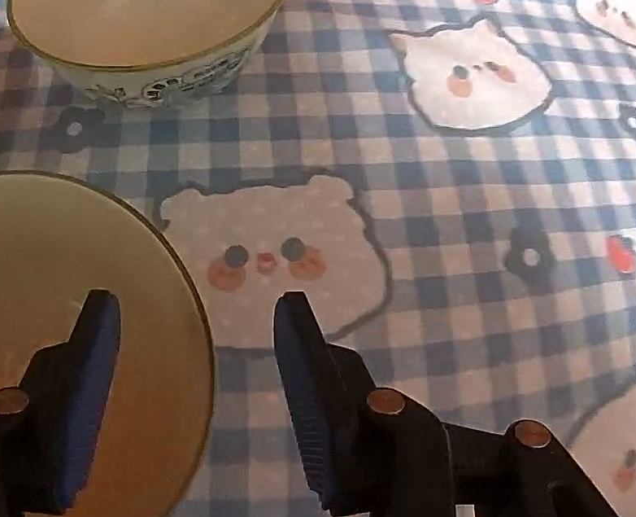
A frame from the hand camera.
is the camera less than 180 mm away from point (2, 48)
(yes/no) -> No.
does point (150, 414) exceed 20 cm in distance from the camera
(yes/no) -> No.
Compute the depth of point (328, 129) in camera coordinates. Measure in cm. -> 24 cm.
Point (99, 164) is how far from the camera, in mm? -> 219 mm.
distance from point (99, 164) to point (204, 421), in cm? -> 15 cm.
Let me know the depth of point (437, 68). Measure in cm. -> 27 cm.
